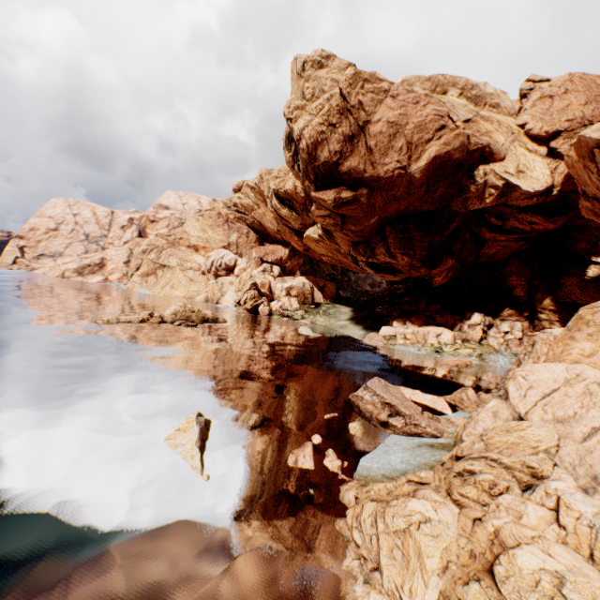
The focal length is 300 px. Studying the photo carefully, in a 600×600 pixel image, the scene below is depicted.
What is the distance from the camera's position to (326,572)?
25.7 feet

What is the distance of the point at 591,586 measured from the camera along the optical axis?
18.0ft

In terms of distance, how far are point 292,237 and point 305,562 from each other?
6461 centimetres

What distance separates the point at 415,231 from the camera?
41.2m

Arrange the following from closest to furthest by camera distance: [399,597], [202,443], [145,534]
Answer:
[399,597] → [145,534] → [202,443]

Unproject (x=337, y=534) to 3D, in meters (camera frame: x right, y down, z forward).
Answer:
(1.12, 7.09, 9.06)

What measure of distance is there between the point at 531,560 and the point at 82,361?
24832mm

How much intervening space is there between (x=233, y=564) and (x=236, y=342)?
85.7ft

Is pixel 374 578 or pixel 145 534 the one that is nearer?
pixel 374 578

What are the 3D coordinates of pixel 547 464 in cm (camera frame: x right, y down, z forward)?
(616, 410, 748)

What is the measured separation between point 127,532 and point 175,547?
144cm

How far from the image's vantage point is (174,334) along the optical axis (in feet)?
109

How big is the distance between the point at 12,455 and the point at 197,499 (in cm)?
697

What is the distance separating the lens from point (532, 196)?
114ft

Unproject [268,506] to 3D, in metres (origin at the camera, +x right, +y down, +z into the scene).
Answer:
(-1.03, 6.77, 9.83)

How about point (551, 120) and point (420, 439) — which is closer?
point (420, 439)

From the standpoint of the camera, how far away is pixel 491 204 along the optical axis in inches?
1444

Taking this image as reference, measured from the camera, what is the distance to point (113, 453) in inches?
452

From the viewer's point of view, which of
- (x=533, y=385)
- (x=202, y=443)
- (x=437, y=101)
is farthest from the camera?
(x=437, y=101)

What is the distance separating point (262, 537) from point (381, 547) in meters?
3.45

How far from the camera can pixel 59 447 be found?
11.4 metres

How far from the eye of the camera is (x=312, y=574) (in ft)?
25.4

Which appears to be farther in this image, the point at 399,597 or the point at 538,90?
the point at 538,90
